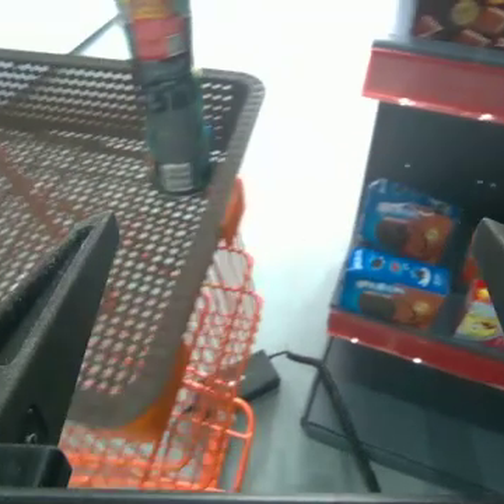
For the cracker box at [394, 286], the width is 12.9 cm.
